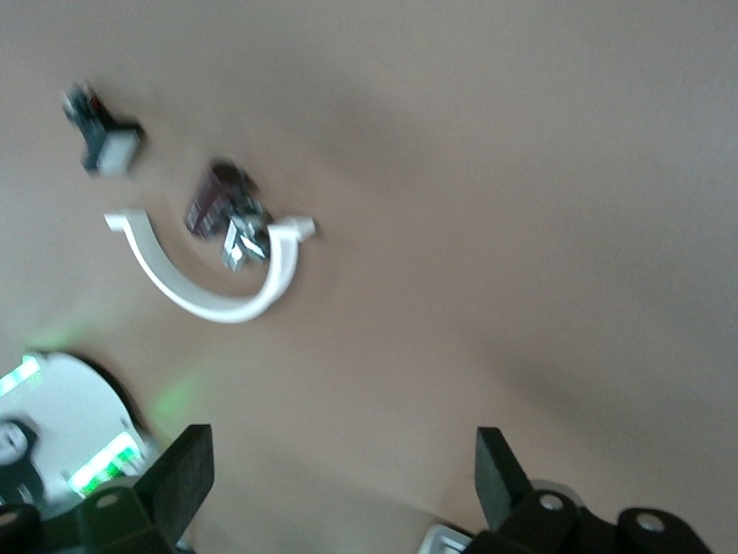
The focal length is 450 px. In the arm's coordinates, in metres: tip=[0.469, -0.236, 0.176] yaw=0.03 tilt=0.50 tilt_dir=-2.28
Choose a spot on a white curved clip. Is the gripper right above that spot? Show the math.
White curved clip: at (219, 308)
Where the gripper would land: (445, 260)
Offset right in the image: about -0.198 m
Offset up in the image: about -0.065 m
Image right, in the arm's axes = (cos(yaw), sin(yaw)) = (cos(0.03), sin(0.03)) = (1.000, 0.030)
Image up, in the arm's axes = (-sin(yaw), cos(yaw)) = (-0.030, 1.000)
Move = offset right * image right + offset up * image up = -0.198 * (1.000, 0.030) + (-0.065) * (-0.030, 1.000) = (-0.196, -0.071) m
Goal = tip + move = (0.469, -0.236) + (-0.196, -0.071) = (0.273, -0.307) m
Distance to move = sqrt((-0.196)^2 + (-0.071)^2) = 0.208 m
Lined up (within 0.02 m)? 0.208 >= 0.02, so no
